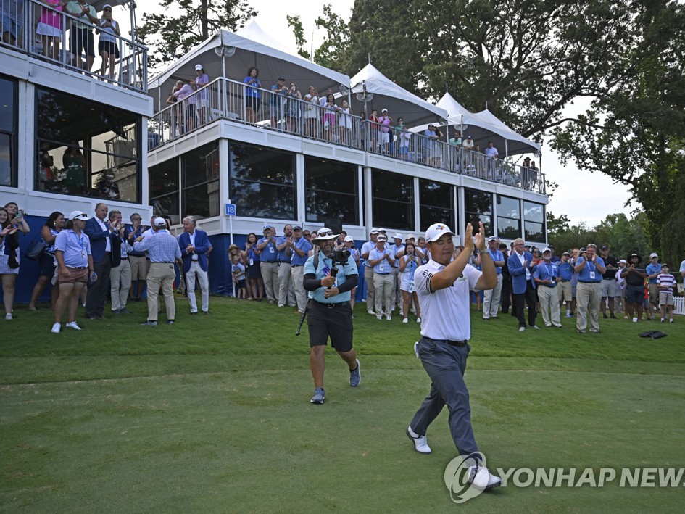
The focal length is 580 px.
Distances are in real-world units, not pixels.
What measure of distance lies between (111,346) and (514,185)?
24.7 metres

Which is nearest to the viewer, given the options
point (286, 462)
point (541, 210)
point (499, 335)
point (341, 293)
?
point (286, 462)

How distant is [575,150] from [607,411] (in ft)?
113

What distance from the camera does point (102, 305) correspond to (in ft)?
37.2

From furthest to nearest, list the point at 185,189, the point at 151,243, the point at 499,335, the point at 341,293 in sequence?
the point at 185,189 → the point at 499,335 → the point at 151,243 → the point at 341,293

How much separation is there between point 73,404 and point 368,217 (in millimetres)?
15844

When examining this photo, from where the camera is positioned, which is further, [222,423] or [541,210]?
[541,210]

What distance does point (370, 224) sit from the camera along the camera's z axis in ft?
70.3

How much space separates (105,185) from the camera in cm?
1425

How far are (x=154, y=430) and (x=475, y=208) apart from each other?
922 inches

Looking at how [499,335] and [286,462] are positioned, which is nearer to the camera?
[286,462]

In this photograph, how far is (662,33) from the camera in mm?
31577

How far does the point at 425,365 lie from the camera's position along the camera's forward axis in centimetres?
482

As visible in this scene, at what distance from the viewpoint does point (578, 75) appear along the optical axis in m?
34.0

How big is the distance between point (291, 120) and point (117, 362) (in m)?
12.3

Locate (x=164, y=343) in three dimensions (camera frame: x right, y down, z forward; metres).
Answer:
(-2.96, 1.44, 9.69)

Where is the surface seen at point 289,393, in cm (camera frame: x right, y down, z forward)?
(-65, 168, 719)

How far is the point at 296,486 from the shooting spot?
4.06 meters

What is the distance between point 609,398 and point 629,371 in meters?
3.11

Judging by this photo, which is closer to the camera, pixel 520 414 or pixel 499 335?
pixel 520 414

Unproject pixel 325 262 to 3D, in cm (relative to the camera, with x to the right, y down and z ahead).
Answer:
(-22, 7, 719)

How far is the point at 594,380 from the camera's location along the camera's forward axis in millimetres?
9058

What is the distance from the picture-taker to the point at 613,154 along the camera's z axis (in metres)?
37.9
